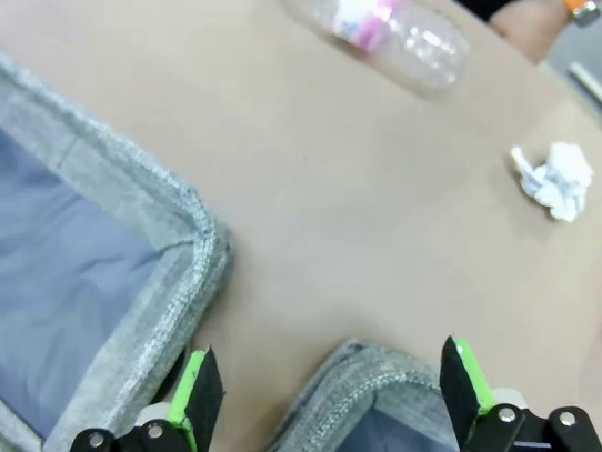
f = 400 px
(1) Work out how far the paper ball @ column 552, row 180 is from the camera's viewpoint.
Solution: ~25.8 cm.
(2) Work out how far the bottle @ column 370, row 11 is from the camera's viewpoint.
Solution: ~24.1 cm.
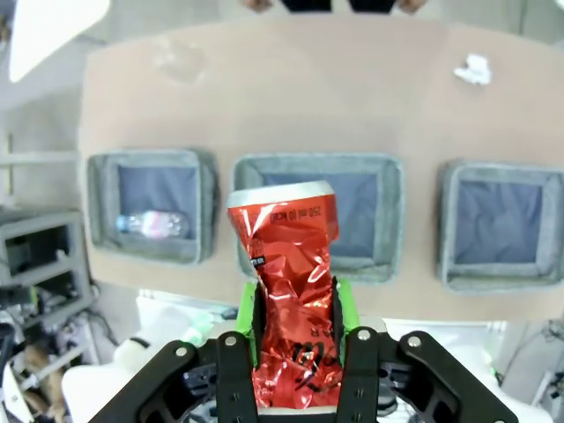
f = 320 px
(3) Work out how far the red can @ column 293, row 291 is from the camera's viewpoint.
Solution: ~14.1 cm.
(4) Work out how far point column 61, row 275 is from the camera's viewpoint.
Solution: ~173.4 cm.
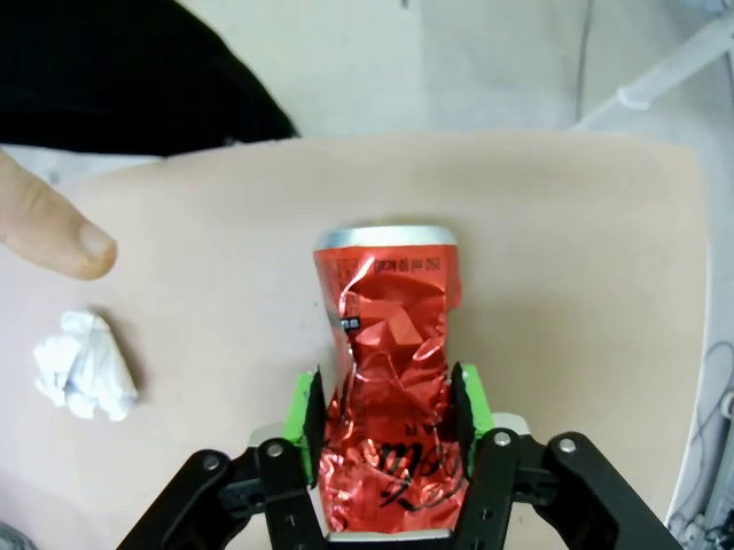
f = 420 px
(5) Work out how far point column 592, row 351 is from the camera's viewpoint.
Solution: ~16.3 cm.
(6) Work out how far the paper ball @ column 84, row 367 is from the camera's viewpoint.
Solution: ~15.9 cm.
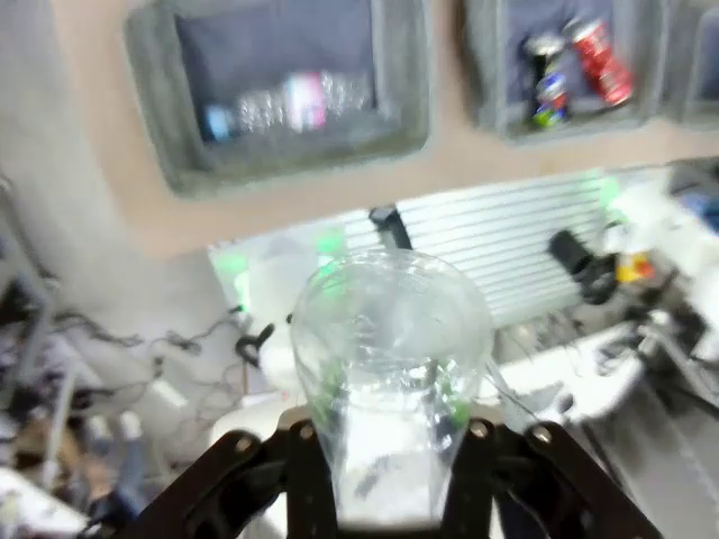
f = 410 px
(7) Work out how far point column 193, row 80 is from the camera's viewpoint.
Solution: ~37.5 cm.
(8) Work out how far point column 61, row 425 is from the camera's viewpoint.
Solution: ~138.0 cm.
